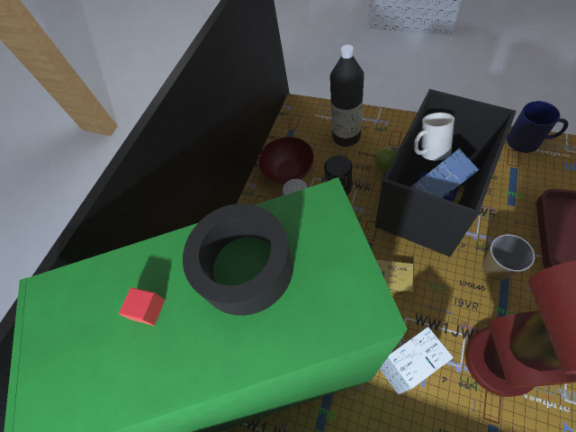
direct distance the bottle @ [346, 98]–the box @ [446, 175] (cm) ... 32
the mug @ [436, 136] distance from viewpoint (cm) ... 86
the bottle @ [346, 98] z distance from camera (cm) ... 95
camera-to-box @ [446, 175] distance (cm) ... 84
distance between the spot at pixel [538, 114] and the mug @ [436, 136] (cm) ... 38
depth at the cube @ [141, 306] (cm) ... 38
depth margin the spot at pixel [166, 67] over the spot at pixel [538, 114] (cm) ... 147
